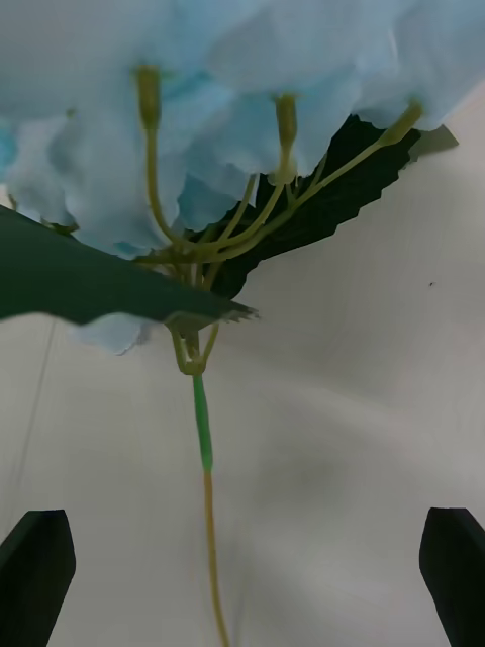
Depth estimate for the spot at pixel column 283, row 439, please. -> Approximately 0.156 meters.
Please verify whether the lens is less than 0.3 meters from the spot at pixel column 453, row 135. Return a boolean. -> true
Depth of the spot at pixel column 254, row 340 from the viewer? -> The camera is 0.158 meters from the spot at pixel column 254, row 340.
